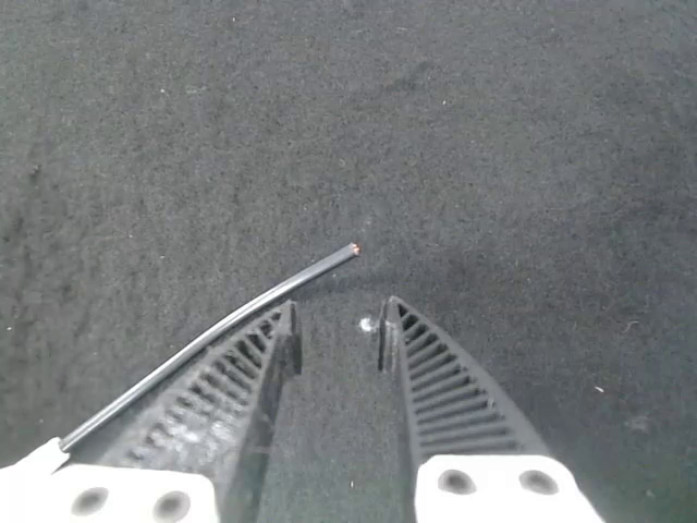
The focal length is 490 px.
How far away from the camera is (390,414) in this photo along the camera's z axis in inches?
6.54

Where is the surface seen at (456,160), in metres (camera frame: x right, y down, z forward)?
(0.044, -0.036, 0.191)

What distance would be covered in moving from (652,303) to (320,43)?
0.17m

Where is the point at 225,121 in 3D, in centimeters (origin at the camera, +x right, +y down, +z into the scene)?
(-5.0, -5.7, 21.4)

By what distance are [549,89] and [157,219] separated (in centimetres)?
16.5

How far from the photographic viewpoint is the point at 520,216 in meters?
0.18

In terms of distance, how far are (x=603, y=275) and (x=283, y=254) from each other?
0.11m

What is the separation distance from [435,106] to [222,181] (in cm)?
9.2

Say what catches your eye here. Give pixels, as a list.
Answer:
- cable [184,354]

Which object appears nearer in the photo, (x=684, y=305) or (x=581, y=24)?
(x=684, y=305)

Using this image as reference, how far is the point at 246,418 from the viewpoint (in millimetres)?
92

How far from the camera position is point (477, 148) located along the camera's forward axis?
19.1cm

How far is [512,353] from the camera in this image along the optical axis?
0.544 feet

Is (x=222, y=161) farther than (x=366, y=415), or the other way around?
(x=222, y=161)

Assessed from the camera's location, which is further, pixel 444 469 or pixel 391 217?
pixel 391 217

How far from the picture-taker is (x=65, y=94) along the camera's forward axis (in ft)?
0.77

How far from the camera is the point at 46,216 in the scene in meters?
0.21

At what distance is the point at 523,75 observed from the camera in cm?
19.7
